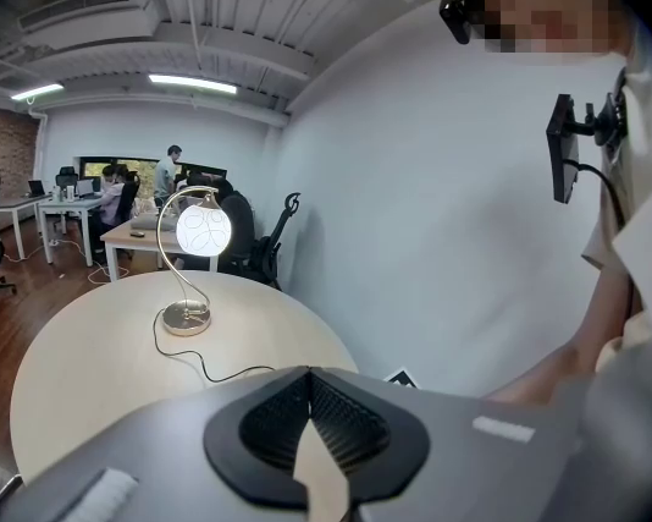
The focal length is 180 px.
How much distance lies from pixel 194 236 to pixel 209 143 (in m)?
3.607

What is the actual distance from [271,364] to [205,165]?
3.725 metres

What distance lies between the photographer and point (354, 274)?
41.84 inches

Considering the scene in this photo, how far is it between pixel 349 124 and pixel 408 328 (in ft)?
4.713

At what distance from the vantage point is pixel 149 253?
73.62 inches

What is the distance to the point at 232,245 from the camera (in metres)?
1.312

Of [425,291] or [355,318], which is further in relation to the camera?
[355,318]

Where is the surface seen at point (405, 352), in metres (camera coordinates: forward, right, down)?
(0.717, 0.353, 0.387)

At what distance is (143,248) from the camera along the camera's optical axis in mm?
778

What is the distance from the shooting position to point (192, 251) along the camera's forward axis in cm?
35.3

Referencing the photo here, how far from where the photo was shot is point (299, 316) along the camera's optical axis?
694mm

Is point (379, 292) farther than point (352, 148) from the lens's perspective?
No

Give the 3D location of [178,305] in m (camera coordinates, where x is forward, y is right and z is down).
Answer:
(0.462, -0.460, 0.133)

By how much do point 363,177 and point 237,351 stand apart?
1.113m

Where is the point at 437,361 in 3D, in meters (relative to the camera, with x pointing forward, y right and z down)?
(0.596, 0.434, 0.369)

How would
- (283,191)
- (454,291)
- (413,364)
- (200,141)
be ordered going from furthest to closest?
(200,141) > (283,191) > (413,364) > (454,291)

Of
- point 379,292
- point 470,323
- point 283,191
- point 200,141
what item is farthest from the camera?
point 200,141

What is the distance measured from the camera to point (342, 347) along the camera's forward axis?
1.968ft

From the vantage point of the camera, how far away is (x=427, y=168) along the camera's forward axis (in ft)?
2.435

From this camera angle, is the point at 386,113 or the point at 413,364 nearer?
the point at 413,364

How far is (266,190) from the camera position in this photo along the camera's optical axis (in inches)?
118.18

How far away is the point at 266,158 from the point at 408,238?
3.056 meters

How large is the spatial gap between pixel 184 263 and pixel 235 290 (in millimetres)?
1203
